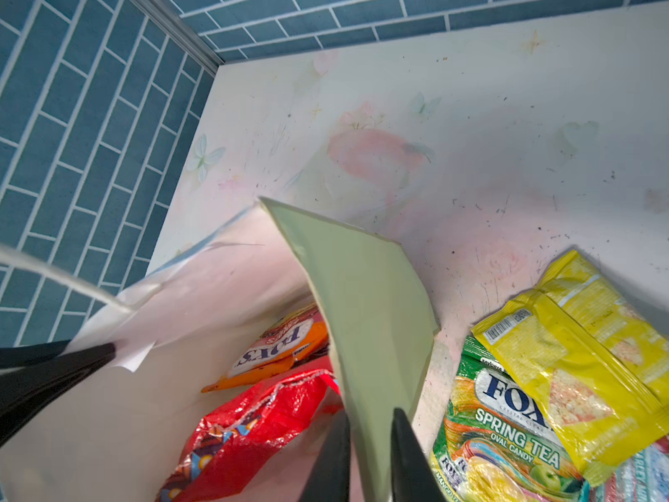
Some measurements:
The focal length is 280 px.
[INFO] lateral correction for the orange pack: 0.06 m to the left
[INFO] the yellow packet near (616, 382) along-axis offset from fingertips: 0.10 m
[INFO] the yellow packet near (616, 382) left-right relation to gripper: Right
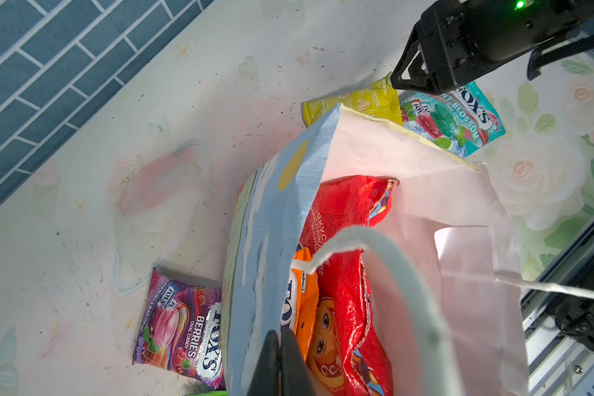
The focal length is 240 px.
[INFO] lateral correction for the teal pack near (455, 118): 0.27 m to the right
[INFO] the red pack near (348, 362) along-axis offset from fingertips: 0.05 m
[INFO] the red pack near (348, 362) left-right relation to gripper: Right
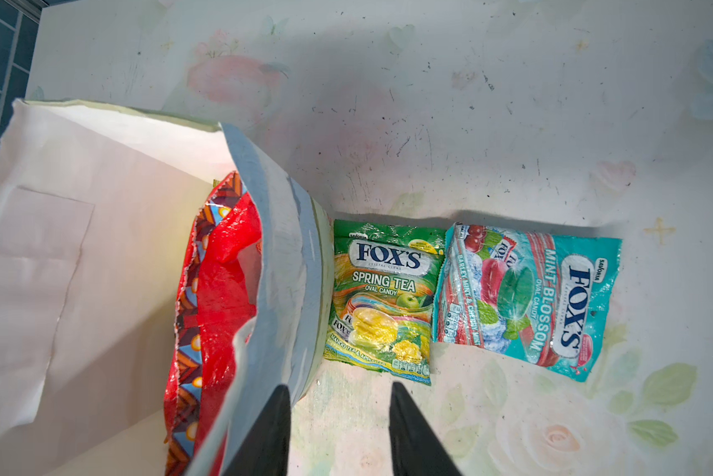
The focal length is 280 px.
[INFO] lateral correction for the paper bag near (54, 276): 0.18 m to the left
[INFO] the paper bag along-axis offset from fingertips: 0.09 m
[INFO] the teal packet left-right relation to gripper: Right
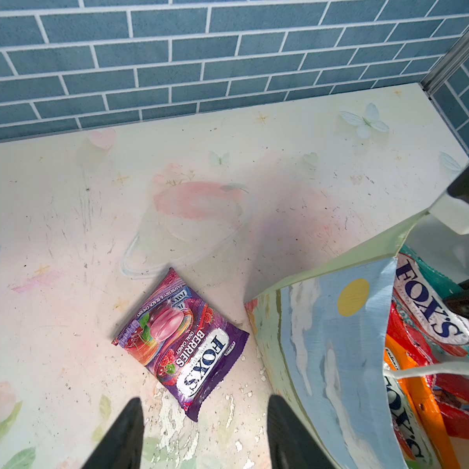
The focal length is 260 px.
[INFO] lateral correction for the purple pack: 0.02 m to the left
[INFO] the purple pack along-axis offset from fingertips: 0.22 m
